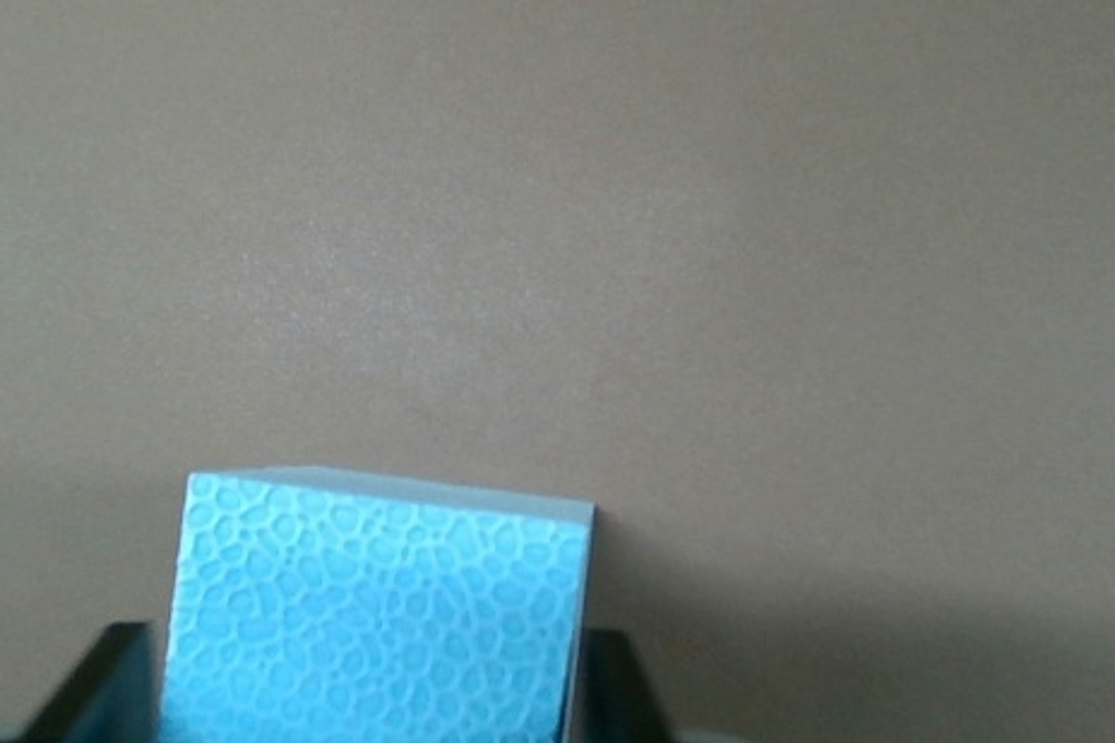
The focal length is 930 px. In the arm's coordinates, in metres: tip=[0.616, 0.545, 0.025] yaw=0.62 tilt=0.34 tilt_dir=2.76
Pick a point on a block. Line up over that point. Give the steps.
Block: pixel (371, 684)
Spot straight below the gripper: (375, 664)
Error right in the image ≈ 0.007 m
Error up in the image ≈ 0.003 m
Image right, in the arm's axes = (cos(yaw), sin(yaw)) = (cos(0.62), sin(0.62)) = (0.814, 0.581)
Image up, in the arm's axes = (-sin(yaw), cos(yaw)) = (-0.581, 0.814)
Move = error right × image right + error up × image up = 0.007 × (0.814, 0.581) + 0.003 × (-0.581, 0.814) = (0.004, 0.007) m
Target = tip + move = (0.616, 0.545) + (0.004, 0.007) = (0.620, 0.552) m
Distance to move = √(0.004² + 0.007²) = 0.008 m
Already lined up (within 0.02 m)? 0.008 < 0.02, so yes
